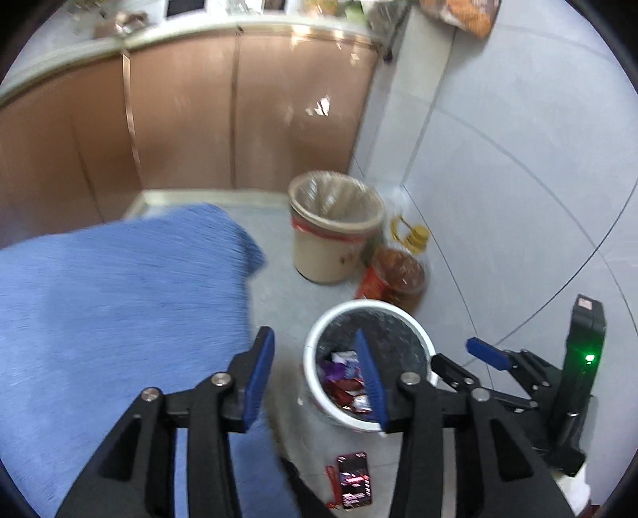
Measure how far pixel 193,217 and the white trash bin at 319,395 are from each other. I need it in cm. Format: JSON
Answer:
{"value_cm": 30.5}
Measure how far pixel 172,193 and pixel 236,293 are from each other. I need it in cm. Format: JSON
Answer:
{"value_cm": 97.8}
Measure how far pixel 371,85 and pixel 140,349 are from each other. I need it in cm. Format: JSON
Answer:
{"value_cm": 90.7}
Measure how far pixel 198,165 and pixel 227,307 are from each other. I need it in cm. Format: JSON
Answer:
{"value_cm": 87.6}
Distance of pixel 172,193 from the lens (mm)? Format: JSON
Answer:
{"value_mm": 918}
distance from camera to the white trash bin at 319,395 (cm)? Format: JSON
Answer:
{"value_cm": 34.1}
